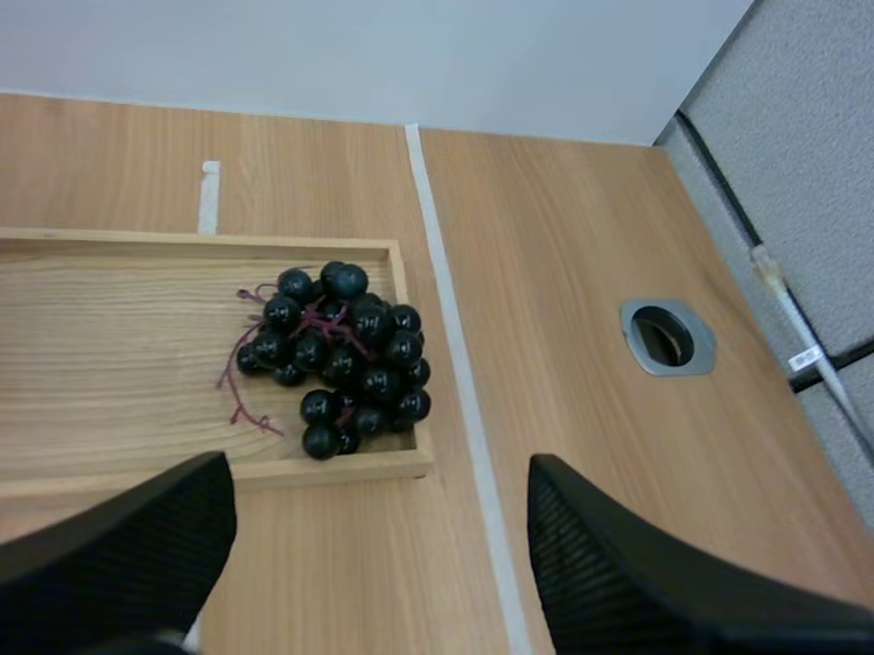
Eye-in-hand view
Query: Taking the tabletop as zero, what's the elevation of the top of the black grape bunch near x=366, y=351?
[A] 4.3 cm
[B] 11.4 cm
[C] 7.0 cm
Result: C
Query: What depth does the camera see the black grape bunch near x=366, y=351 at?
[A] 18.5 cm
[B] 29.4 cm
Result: B
